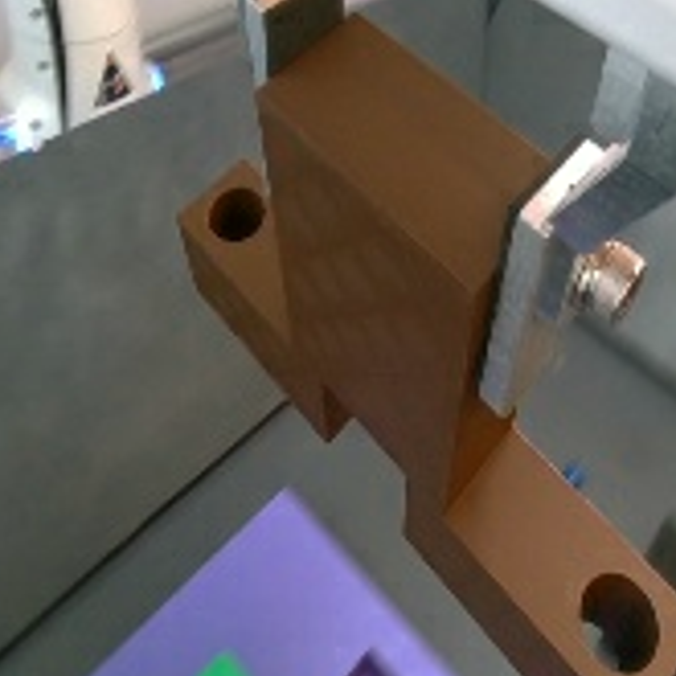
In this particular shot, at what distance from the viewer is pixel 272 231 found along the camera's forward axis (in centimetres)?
22.7

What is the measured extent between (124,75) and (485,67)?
0.379 metres

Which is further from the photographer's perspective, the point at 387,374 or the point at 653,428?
the point at 653,428

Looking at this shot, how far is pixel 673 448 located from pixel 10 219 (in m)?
0.529

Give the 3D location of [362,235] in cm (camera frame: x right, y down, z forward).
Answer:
(0.5, -1.6, 13.5)

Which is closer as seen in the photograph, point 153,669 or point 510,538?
point 510,538

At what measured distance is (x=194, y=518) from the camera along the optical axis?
47.0cm

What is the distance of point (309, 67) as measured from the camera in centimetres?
14.7

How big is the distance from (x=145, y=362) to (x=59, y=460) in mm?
77

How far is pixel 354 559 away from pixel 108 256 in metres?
0.236

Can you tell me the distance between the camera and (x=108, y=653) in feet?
1.334

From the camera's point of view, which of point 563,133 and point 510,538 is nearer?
point 510,538

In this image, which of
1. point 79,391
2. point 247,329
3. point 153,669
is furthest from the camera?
point 79,391

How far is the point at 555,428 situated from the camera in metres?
0.547

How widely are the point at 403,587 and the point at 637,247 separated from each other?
0.355 metres

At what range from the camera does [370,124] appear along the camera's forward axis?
0.138 meters

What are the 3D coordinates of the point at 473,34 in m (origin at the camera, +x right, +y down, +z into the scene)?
(0.147, -0.246, 0.704)

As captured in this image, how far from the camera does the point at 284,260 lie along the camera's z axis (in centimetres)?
17.2

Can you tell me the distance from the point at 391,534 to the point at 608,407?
0.755ft

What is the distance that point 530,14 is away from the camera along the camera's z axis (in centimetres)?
69.7

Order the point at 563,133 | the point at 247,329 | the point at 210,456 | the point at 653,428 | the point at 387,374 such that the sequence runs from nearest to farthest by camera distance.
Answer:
the point at 387,374 → the point at 247,329 → the point at 210,456 → the point at 653,428 → the point at 563,133

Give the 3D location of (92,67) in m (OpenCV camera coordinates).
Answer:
(-0.218, -0.180, 0.585)

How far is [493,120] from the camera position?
13.6 cm
